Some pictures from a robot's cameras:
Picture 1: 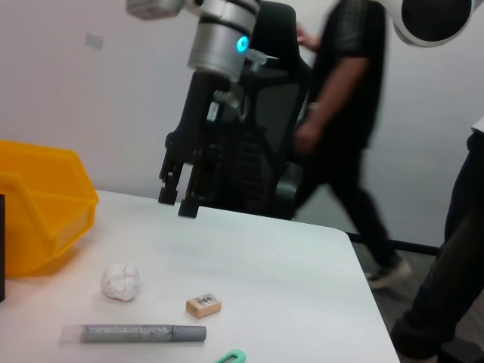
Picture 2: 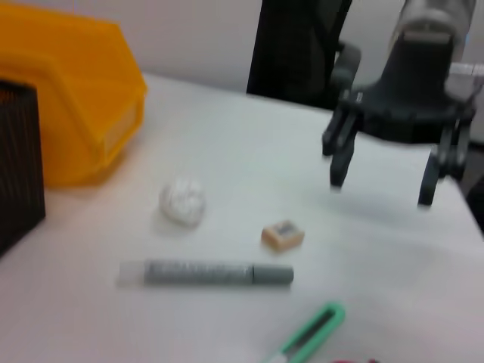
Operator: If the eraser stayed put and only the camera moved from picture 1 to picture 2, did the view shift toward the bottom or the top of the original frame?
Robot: The bottom
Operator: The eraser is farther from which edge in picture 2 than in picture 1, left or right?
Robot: Left
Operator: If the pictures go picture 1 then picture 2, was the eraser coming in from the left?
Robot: Yes
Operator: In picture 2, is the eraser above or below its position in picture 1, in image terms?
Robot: Above
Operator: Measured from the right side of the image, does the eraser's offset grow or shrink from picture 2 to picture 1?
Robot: Grow
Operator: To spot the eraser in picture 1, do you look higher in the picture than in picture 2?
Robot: No
